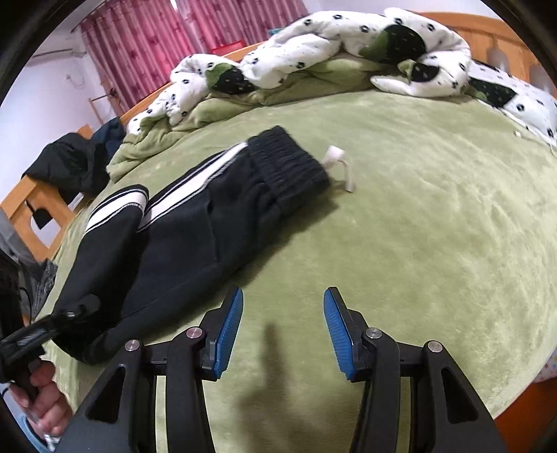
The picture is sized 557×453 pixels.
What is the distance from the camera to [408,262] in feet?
0.467

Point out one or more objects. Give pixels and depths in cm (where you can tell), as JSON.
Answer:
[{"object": "green bed cover", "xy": [417, 209], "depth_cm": 17.1}, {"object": "white spotted quilt", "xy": [347, 46]}, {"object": "dark jacket", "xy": [65, 163]}, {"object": "white drawstring", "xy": [335, 153], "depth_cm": 19.8}]

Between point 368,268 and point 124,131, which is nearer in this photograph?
point 368,268

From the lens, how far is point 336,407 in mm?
97

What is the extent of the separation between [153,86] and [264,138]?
2469 mm

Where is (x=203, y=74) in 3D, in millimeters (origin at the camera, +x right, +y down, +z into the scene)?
(-286, -591, 575)

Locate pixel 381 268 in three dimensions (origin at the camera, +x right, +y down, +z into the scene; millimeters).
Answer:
(74, 23, 148)

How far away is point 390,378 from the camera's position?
0.163 ft

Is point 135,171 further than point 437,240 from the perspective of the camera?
Yes

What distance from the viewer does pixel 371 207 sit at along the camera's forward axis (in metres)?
0.190

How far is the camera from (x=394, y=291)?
133 mm

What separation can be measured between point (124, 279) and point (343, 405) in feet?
0.874

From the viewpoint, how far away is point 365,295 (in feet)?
0.458

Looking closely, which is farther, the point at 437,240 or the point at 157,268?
the point at 157,268

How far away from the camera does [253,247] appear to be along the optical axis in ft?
0.598

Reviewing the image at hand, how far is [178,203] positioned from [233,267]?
0.156 metres

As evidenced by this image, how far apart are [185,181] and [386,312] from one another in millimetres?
313

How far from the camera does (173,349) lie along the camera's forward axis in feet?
0.212
